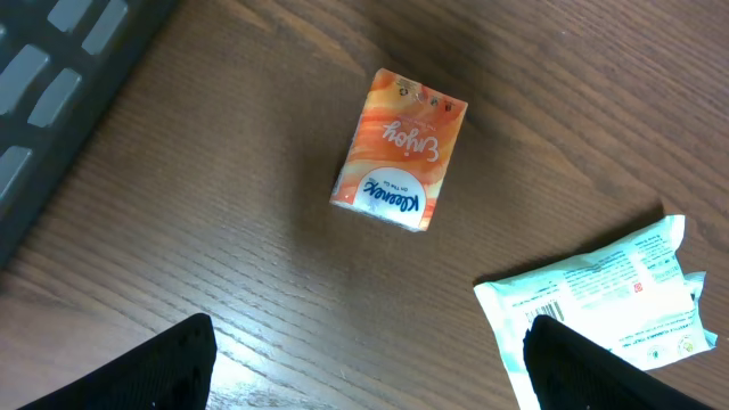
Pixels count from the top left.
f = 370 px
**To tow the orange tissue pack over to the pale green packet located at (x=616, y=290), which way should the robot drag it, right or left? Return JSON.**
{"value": "right"}

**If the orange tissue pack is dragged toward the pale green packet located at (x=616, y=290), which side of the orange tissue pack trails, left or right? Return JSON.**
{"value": "left"}

